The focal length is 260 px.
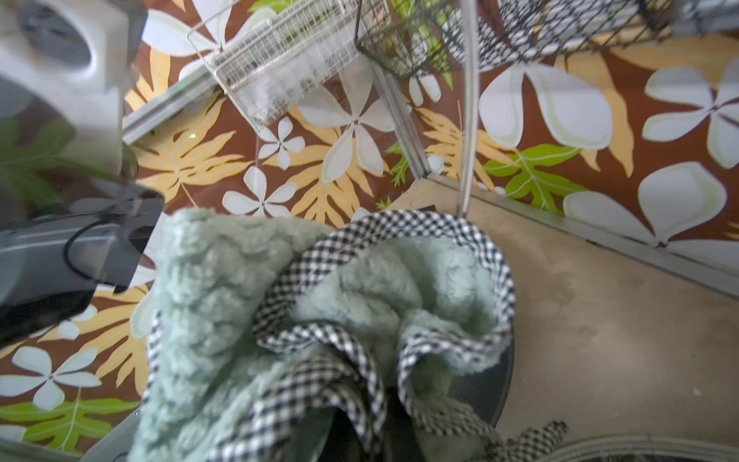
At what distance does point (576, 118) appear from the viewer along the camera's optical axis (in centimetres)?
31.3

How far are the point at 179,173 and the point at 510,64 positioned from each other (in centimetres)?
56.7

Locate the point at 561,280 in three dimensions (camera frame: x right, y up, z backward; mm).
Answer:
(252, -61, -337)

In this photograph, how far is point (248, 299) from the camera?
67mm

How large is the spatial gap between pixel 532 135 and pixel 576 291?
0.209m

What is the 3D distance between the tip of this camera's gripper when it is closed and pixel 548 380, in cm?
28.1

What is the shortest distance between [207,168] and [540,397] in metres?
0.606

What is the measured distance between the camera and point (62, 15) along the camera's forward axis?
3.68 inches

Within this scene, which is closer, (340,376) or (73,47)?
(340,376)

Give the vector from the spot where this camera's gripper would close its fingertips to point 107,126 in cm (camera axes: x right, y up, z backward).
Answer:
(-12.4, 9.6, -2.7)

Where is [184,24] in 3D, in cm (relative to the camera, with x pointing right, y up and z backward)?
(-29.7, 30.9, -41.7)

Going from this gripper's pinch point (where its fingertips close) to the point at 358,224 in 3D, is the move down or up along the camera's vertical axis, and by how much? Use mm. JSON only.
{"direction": "up", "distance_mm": 52}

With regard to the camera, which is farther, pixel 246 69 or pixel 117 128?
pixel 246 69

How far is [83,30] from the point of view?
9.7 cm

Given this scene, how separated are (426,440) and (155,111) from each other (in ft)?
1.810

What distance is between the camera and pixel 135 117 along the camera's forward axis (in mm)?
408

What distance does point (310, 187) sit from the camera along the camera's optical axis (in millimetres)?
608

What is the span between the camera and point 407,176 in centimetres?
72.1

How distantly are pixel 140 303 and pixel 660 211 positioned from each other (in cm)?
85.4

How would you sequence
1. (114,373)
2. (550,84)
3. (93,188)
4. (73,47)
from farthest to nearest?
(114,373) → (550,84) → (93,188) → (73,47)

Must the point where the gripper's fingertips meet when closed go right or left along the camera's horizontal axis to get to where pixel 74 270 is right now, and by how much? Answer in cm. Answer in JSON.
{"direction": "left", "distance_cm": 13.2}

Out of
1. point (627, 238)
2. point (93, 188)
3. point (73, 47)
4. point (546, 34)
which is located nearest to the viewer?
point (73, 47)

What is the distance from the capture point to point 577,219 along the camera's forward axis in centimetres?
40.1

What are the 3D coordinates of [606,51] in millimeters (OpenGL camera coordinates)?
(232, 162, -251)

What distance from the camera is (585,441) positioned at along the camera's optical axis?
0.565 feet

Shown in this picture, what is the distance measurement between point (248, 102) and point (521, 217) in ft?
1.504

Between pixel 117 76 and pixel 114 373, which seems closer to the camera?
pixel 117 76
